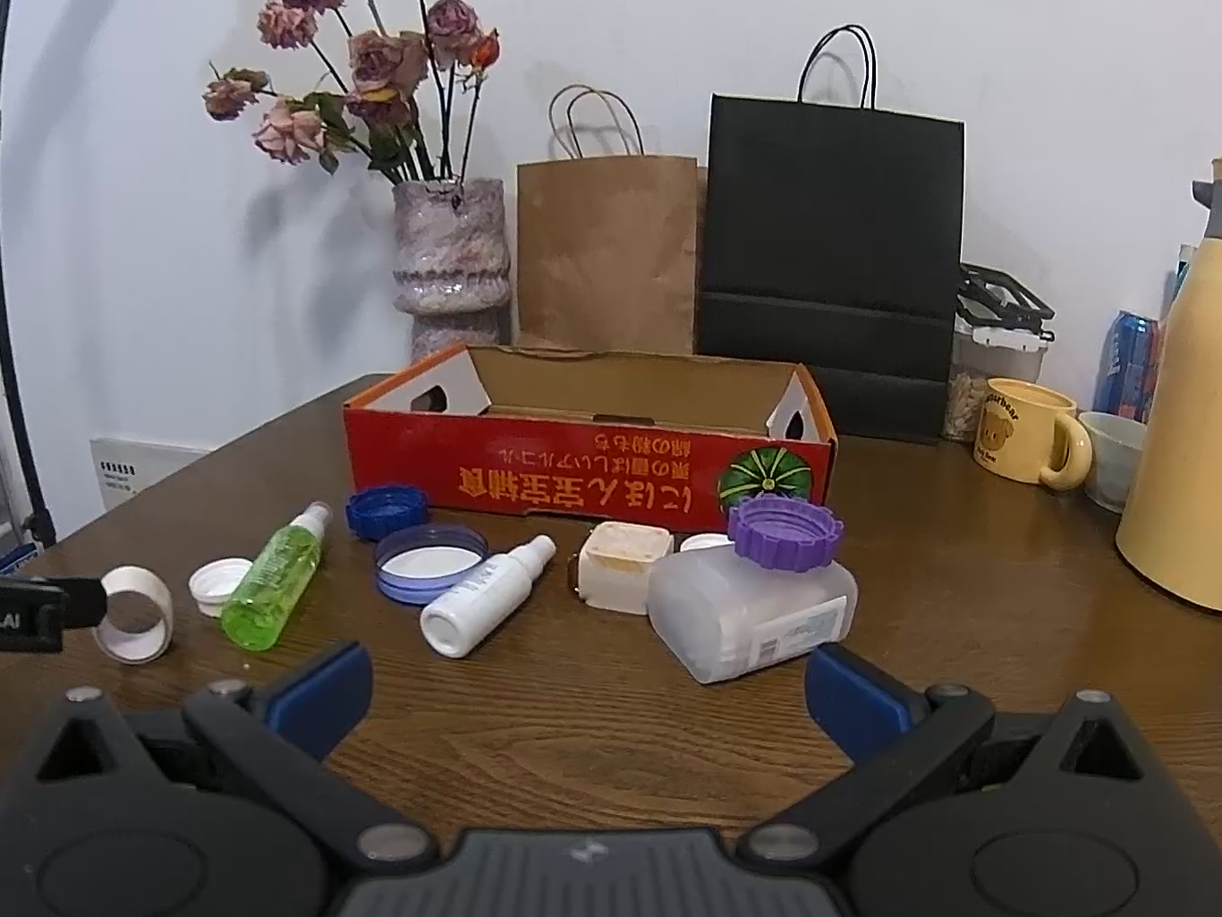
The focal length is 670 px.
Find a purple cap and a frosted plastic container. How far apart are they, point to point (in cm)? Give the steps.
Purple cap: pixel (779, 532), depth: about 29.1 cm
Frosted plastic container: pixel (730, 617), depth: about 27.6 cm
Gap across the image: about 4.3 cm
Depth gap = 29.1 - 27.6 = 1.5 cm
Total distance = sqrt(gap across the image^2 + depth gap^2) = sqrt(4.3^2 + 1.5^2) = 4.6 cm
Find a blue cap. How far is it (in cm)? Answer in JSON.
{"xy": [377, 513], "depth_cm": 42.1}
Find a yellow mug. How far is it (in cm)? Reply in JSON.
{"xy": [1028, 436], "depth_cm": 50.5}
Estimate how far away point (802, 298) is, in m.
0.598
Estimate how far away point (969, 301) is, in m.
0.565
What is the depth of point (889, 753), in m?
0.071
